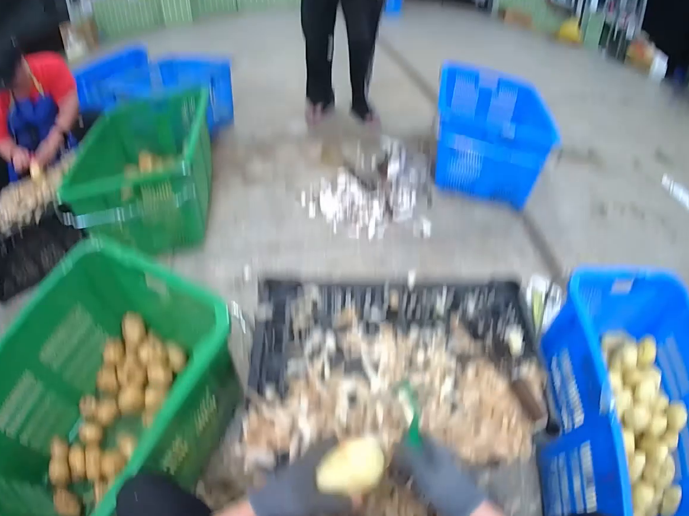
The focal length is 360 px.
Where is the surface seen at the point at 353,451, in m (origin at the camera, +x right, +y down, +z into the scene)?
(0.011, 0.194, 0.328)

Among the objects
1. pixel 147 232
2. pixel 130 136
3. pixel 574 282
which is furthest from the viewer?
pixel 130 136

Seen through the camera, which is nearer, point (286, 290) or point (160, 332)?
point (286, 290)

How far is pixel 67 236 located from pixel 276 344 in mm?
1091

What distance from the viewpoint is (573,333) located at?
639 mm

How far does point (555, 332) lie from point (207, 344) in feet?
2.393

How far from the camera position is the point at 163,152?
1405 millimetres

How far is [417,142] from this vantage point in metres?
1.579

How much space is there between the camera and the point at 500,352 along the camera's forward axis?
0.633 metres

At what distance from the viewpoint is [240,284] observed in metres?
1.066

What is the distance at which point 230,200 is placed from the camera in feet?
4.405

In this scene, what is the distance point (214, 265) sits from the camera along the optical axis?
1114 mm

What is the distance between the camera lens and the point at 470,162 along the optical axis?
126.1 cm

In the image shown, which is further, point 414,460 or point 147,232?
point 147,232

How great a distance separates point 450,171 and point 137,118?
1.367 metres

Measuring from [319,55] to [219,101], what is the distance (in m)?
0.545

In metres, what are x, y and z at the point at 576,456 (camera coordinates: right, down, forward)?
(0.498, 0.411, 0.566)

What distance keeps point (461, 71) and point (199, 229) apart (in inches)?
50.76

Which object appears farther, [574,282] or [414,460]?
[574,282]

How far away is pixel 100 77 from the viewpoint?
1.777 meters

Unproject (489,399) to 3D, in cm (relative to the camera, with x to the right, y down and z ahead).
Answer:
(25.5, 24.2, 56.2)

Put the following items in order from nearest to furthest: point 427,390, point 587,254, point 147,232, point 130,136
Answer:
point 427,390, point 147,232, point 587,254, point 130,136

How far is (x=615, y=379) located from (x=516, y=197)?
0.786 m
